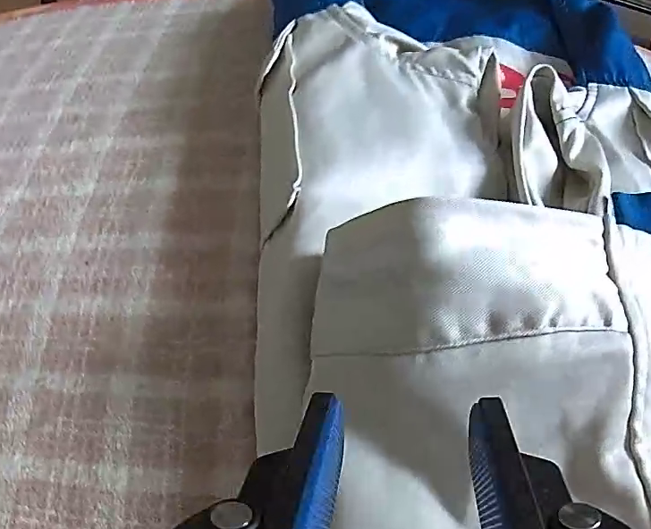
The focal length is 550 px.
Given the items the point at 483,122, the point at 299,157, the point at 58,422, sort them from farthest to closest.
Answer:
the point at 483,122, the point at 299,157, the point at 58,422

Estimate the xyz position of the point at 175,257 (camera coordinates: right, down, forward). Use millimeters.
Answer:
(-70, -3, 251)

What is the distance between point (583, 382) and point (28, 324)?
22.8cm

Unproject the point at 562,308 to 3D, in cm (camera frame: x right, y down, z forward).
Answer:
(7.9, 1.5, 17.2)

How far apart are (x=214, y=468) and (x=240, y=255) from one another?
10.2 centimetres

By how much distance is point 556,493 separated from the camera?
0.267ft

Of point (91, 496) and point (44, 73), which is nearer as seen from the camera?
point (91, 496)

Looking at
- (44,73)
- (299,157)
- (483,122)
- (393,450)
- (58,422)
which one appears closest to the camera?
(393,450)

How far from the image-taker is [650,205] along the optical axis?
0.251m

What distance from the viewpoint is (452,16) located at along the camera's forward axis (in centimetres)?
42.9

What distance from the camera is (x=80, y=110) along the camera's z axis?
32.6 cm

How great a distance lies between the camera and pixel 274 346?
202mm

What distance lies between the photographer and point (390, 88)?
0.904 ft

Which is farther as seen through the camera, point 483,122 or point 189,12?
point 189,12

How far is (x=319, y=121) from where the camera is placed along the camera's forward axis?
252 millimetres

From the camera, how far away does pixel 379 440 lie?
16.6 cm

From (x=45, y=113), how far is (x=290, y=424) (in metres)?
0.272

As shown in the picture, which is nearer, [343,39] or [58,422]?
[58,422]

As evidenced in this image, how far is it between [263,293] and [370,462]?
84mm

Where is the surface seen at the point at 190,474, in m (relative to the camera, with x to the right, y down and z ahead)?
(-0.051, 0.076, 0.188)

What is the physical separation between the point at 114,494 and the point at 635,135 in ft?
1.213

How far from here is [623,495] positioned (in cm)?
14.9
